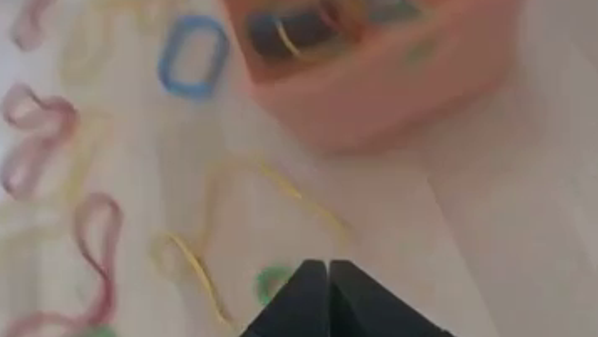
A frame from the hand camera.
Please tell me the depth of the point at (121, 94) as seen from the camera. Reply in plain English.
The point at (121, 94) appears at a camera distance of 379 mm.

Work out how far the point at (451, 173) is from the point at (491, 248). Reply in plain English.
The actual distance between the point at (451, 173) and the point at (491, 248) is close to 43 mm.

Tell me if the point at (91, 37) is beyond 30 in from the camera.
No.

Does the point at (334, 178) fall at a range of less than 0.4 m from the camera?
Yes.

